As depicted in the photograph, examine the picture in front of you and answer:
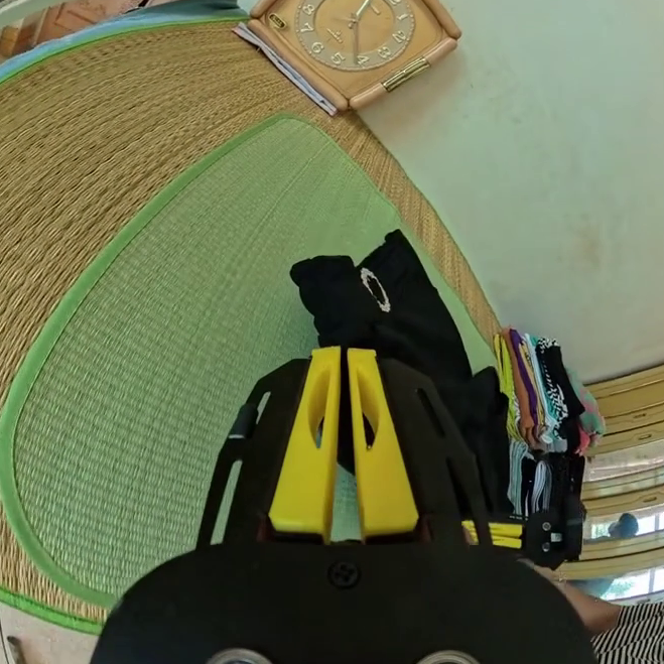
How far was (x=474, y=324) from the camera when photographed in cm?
86.4

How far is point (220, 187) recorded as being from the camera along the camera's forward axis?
29.0cm

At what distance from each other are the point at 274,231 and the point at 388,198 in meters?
0.401

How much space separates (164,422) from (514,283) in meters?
1.249

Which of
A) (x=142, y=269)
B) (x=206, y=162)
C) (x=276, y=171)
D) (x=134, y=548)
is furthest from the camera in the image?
(x=276, y=171)

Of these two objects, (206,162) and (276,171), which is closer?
(206,162)

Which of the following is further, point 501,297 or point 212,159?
point 501,297

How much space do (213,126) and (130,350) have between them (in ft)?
1.021

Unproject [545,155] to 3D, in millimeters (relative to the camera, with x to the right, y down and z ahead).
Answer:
(604, -530, 588)

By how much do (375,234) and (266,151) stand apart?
24.8 centimetres

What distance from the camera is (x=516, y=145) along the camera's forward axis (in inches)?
23.72

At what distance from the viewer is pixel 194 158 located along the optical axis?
0.274 m

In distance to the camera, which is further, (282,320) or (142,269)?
(282,320)

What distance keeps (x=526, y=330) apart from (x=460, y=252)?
2.082 ft

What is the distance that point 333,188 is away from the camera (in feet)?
1.519

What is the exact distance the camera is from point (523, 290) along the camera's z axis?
1.038m

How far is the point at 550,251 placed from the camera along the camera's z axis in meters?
0.848

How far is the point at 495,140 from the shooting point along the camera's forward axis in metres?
0.616

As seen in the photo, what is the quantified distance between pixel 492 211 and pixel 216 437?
0.996 meters

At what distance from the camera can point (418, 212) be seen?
2.465 ft

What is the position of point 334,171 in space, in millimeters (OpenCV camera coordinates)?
(2, -299, 485)

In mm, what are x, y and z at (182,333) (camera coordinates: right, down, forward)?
(-124, -1, 218)

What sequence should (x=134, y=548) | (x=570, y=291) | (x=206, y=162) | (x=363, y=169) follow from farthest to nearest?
(x=570, y=291)
(x=363, y=169)
(x=206, y=162)
(x=134, y=548)
